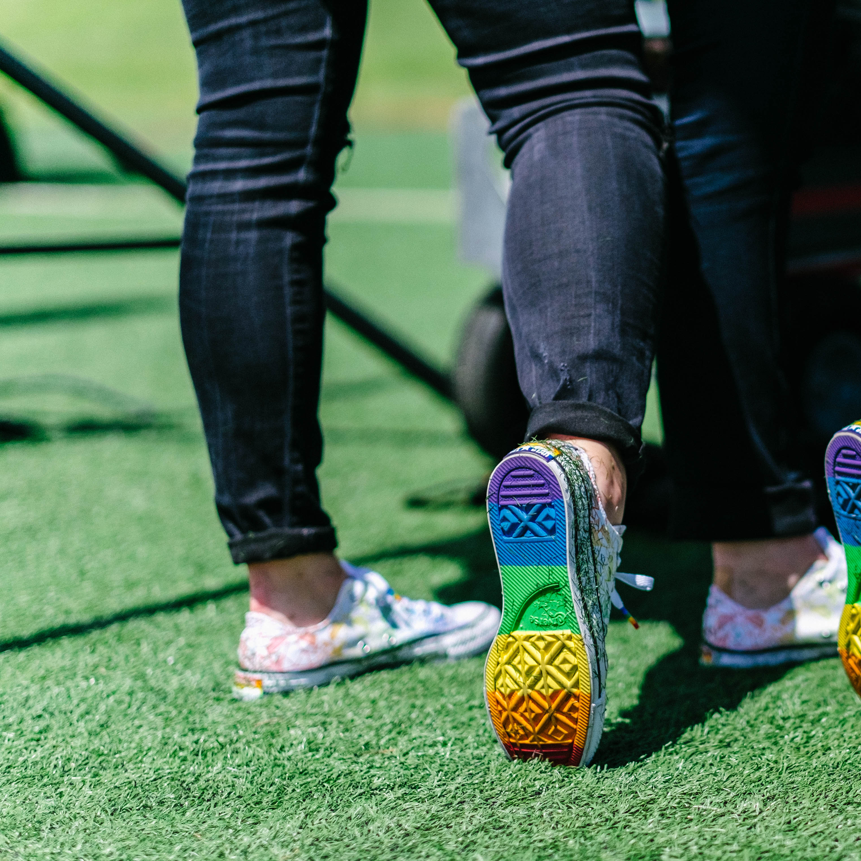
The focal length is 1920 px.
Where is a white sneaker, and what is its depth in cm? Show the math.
Pixel: (358, 636)
Edge pixels: (238, 660), (499, 609)
Apparent size = sqrt((499 - 238)^2 + (660 - 609)^2) = 266 px
True size: about 23.4 cm
Depth = focal length * true size / apparent size = 1920 * 23.4 / 266 = 168.9 cm
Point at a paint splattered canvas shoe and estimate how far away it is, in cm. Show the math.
Pixel: (552, 603)
Edge pixels: (550, 760), (552, 440)
Apparent size = sqrt((552 - 550)^2 + (760 - 440)^2) = 320 px
True size: about 23.9 cm
Depth = focal length * true size / apparent size = 1920 * 23.9 / 320 = 143.4 cm
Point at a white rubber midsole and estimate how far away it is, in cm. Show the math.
Pixel: (371, 663)
Edge pixels: (232, 692), (499, 625)
Apparent size = sqrt((499 - 232)^2 + (692 - 625)^2) = 275 px
True size: about 24.6 cm
Depth = focal length * true size / apparent size = 1920 * 24.6 / 275 = 171.8 cm
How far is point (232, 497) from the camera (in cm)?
159.9
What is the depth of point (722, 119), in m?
1.604
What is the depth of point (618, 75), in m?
1.536
